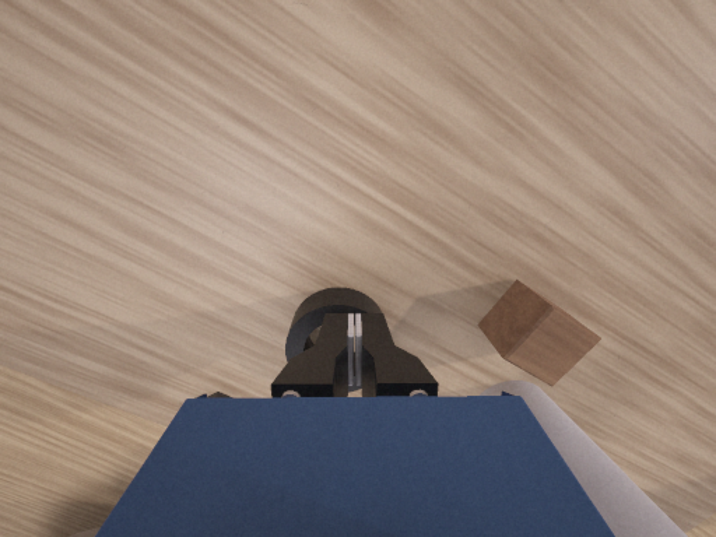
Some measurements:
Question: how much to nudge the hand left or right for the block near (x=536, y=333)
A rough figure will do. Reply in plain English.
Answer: 8 centimeters to the right.

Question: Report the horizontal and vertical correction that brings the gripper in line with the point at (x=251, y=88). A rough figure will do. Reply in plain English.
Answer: Move the gripper 4 centimeters to the left and 10 centimeters up.

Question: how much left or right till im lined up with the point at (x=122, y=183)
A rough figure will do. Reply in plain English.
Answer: Roughly 10 centimeters to the left for the point at (x=122, y=183).

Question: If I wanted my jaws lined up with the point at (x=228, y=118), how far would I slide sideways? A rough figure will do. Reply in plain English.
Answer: 5 centimeters to the left, roughly.

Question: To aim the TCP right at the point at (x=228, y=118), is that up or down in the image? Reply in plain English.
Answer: Up, in the image.

